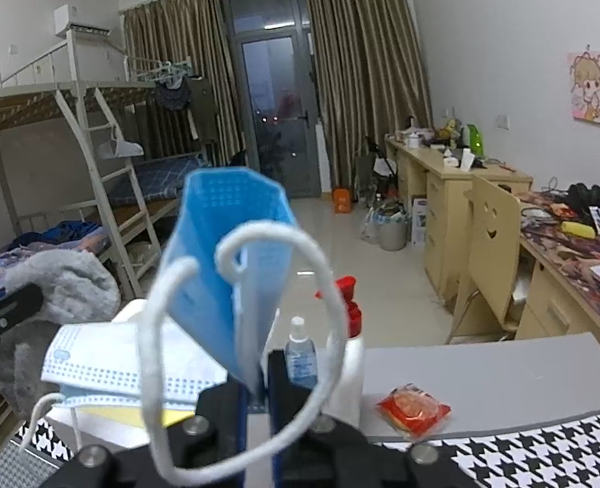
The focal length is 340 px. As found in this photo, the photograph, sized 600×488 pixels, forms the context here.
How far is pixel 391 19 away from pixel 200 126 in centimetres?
238.6

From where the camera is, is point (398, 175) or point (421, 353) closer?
point (421, 353)

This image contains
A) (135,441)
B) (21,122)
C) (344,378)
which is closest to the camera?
(135,441)

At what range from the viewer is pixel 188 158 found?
11.515ft

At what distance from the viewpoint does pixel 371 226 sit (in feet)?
8.437

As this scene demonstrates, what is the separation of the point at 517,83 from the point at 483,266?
1.217 metres

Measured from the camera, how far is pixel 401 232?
2.449 meters

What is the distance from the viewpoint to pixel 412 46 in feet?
9.999

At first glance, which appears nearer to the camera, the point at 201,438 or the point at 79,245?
the point at 201,438

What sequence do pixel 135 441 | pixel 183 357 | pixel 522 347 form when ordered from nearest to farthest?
pixel 183 357
pixel 135 441
pixel 522 347

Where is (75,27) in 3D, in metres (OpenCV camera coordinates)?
(-2.069, -2.213, 2.237)

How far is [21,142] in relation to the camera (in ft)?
6.320

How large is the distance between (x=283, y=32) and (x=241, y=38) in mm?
482

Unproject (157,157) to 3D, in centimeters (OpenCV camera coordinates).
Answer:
(-168.6, -107.7, 371.9)

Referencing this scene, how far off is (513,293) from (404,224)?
1564 mm

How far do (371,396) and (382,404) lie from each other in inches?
1.11

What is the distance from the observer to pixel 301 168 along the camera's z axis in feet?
12.754

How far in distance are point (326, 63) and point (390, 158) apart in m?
1.221

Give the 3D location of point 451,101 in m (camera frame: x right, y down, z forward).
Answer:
(1.387, -1.294, 2.636)

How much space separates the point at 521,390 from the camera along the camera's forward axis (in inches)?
14.07

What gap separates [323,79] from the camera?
3.303 meters

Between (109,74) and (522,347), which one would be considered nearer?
(522,347)

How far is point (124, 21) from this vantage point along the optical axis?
122.25 inches
